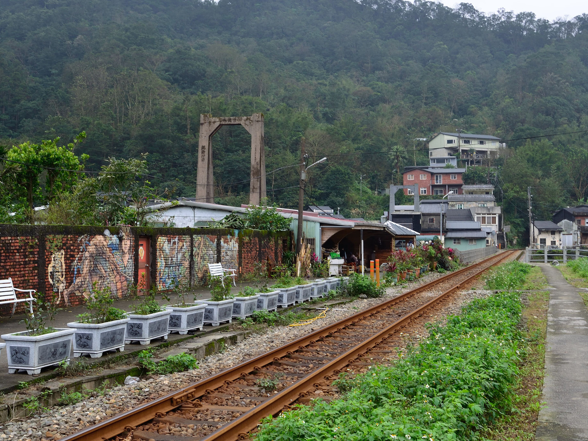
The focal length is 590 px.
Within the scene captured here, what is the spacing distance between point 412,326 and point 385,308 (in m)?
3.46

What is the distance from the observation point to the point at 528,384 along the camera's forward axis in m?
7.40

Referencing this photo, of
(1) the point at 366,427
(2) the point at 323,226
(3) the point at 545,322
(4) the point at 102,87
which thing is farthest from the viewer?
(4) the point at 102,87

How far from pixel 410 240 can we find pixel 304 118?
30334 mm

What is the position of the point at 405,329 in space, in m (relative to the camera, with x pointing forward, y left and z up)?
(12.78, -2.42, -2.38)

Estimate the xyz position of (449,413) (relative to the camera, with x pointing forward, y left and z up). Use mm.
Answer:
(5073, -1347, -1665)

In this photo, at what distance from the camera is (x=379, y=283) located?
2141 cm

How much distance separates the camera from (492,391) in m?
6.24

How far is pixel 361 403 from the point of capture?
214 inches

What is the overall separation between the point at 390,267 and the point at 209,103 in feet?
129

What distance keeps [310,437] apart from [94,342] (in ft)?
16.8

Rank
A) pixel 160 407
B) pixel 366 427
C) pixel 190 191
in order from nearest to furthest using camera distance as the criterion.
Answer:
pixel 366 427 < pixel 160 407 < pixel 190 191

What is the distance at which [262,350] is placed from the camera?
33.9ft

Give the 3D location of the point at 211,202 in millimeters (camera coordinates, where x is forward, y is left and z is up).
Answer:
(39499, 5518, 1211)

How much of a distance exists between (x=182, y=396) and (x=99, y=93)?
60.7m

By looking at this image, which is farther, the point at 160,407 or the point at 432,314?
the point at 432,314

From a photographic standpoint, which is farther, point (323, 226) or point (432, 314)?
point (323, 226)

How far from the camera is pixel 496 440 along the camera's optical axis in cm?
538

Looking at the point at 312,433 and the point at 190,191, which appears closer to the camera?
the point at 312,433

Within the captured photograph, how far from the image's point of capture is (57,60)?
77232 millimetres

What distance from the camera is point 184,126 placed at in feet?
201

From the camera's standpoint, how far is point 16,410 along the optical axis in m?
6.38

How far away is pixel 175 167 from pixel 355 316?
153ft
